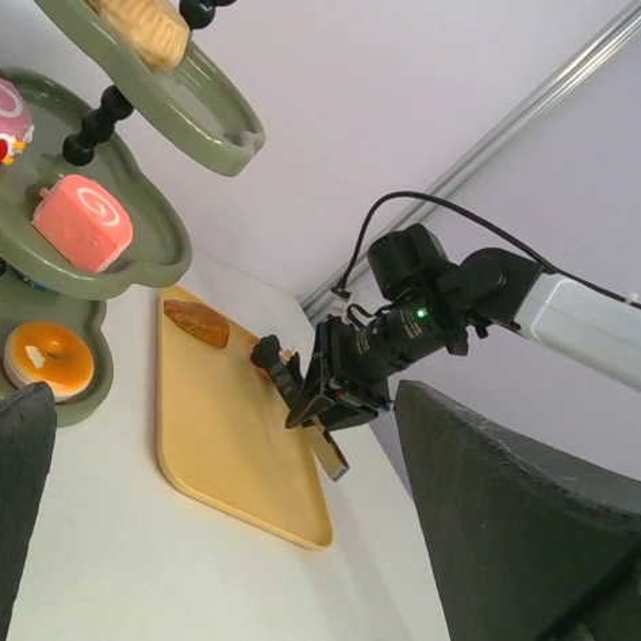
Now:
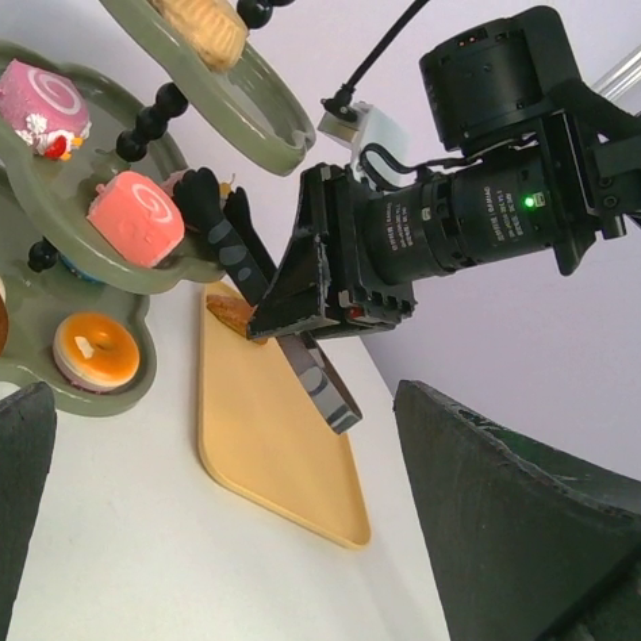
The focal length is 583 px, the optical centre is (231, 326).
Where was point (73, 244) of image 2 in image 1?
[17, 251]
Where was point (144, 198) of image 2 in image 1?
[89, 201]
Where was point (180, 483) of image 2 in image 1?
[140, 491]
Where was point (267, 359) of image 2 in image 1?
[226, 363]
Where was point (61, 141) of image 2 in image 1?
[2, 145]
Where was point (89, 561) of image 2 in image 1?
[47, 576]
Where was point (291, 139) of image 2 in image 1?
[239, 140]
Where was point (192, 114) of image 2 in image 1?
[137, 116]
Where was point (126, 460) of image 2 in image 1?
[83, 470]
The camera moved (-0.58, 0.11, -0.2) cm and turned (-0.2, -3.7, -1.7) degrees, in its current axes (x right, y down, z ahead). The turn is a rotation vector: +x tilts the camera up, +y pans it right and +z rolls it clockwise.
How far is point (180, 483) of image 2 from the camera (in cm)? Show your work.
In image 1: (140, 491)
Lens distortion: small
With the camera's turn undone = (140, 491) rotated by (0.2, 3.7, 1.7) degrees = (174, 485)
Disparity in x = 174 - 180 = -6 px, too small to triangulate
Depth ≈ 47.2 cm
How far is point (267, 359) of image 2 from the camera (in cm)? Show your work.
In image 1: (226, 363)
Lens distortion: small
With the camera's turn undone = (226, 363) rotated by (0.2, 3.7, 1.7) degrees = (263, 361)
Disparity in x = 263 - 267 = -4 px, too small to triangulate
Depth ≈ 71.4 cm
